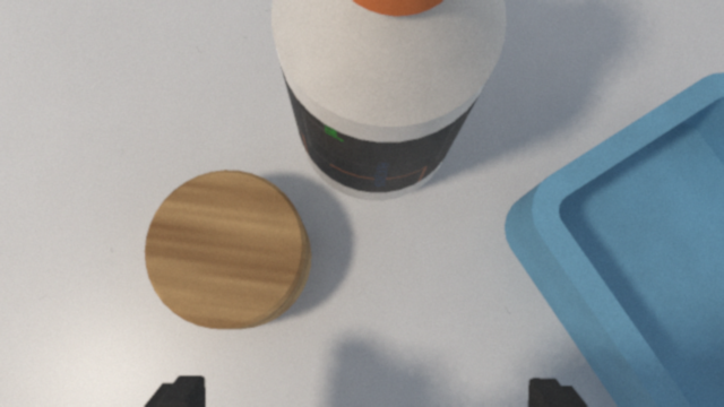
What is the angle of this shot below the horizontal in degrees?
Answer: 79
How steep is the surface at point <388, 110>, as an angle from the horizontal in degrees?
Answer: 57
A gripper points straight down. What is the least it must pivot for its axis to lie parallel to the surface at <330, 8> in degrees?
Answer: 33
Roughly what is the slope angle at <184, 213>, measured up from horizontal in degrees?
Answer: 0
